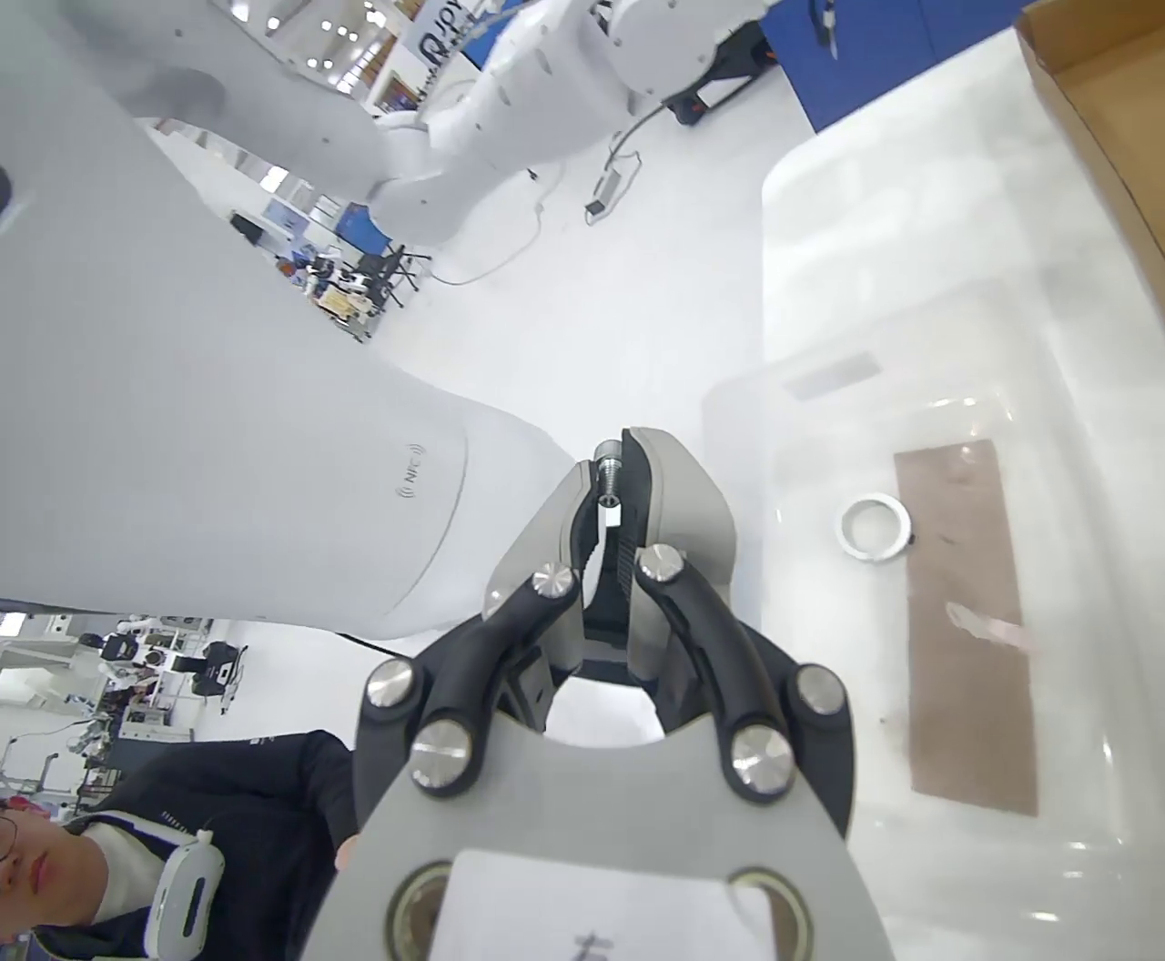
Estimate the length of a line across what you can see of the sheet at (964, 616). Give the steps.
True span ≈ 21.5 cm
Edge pixels: (955, 445), (975, 804)
Span in pixels = √((975 - 955)² + (804 - 445)²) = 360 px
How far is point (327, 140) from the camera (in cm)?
36.5
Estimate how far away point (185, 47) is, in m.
0.249
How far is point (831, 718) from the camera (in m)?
0.065
